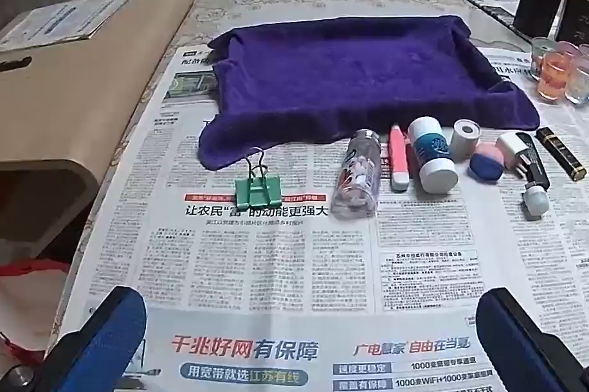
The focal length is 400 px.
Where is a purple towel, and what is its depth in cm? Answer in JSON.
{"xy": [323, 80], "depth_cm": 48.5}
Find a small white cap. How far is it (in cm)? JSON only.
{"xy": [438, 176], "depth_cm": 34.8}
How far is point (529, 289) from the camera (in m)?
0.291
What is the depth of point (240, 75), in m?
0.460
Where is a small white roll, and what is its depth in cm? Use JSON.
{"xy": [466, 135], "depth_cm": 37.8}
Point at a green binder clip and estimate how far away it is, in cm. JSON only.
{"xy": [259, 191], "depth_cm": 36.2}
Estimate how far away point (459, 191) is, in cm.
36.6
